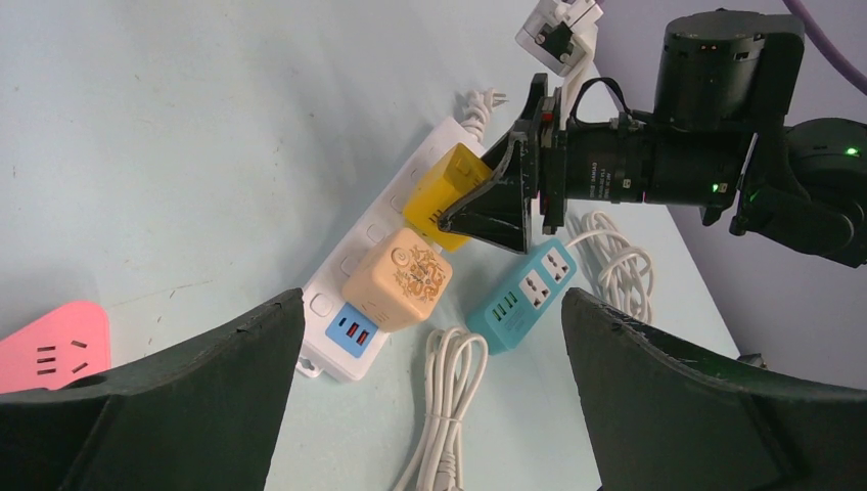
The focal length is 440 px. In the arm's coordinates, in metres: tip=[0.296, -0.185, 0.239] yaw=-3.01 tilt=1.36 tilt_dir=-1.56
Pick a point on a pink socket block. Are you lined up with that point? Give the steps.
Pink socket block: at (55, 352)
Where the gripper would land, going straight down: (277, 390)
Error right in the picture ≈ -0.131 m
Error up in the picture ≈ 0.006 m
Picture right, in the arm's axes = (cos(yaw), sin(yaw)) = (cos(-3.01), sin(-3.01)) = (-0.991, -0.131)
Picture up, in the arm's axes = (-sin(yaw), cos(yaw)) = (0.131, -0.991)
Move = error right × picture right + error up × picture up = -0.131 × (-0.991, -0.131) + 0.006 × (0.131, -0.991) = (0.131, 0.011) m
New position = tip + move = (0.296, -0.185) + (0.131, 0.011) = (0.427, -0.174) m
Distance to move = √(0.131² + 0.011²) = 0.131 m
Lined up (within 0.02 m)? 0.131 ≥ 0.02, so no
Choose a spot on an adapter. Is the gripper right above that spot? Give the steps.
Adapter: at (504, 317)
Where the gripper would land, going straight down: (277, 390)
Error right in the picture ≈ 0.199 m
Error up in the picture ≈ 0.081 m
Picture right, in the arm's axes = (cos(yaw), sin(yaw)) = (cos(-3.01), sin(-3.01)) = (-0.991, -0.131)
Picture up, in the arm's axes = (-sin(yaw), cos(yaw)) = (0.131, -0.991)
Move = error right × picture right + error up × picture up = 0.199 × (-0.991, -0.131) + 0.081 × (0.131, -0.991) = (-0.187, -0.106) m
New position = tip + move = (0.296, -0.185) + (-0.187, -0.106) = (0.109, -0.291) m
Distance to move = √((-0.187)² + (-0.106)²) = 0.215 m
Lined up (within 0.02 m)? 0.215 ≥ 0.02, so no
